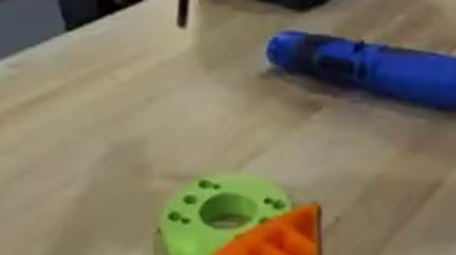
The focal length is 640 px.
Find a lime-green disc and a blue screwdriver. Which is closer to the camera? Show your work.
Lime-green disc: pixel (226, 201), depth: about 44.3 cm
Blue screwdriver: pixel (437, 81), depth: about 54.8 cm
Depths: 44.3 < 54.8
Closer to the camera: lime-green disc
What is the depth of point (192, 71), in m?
0.63
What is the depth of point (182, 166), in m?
0.50
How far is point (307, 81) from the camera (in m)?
0.61
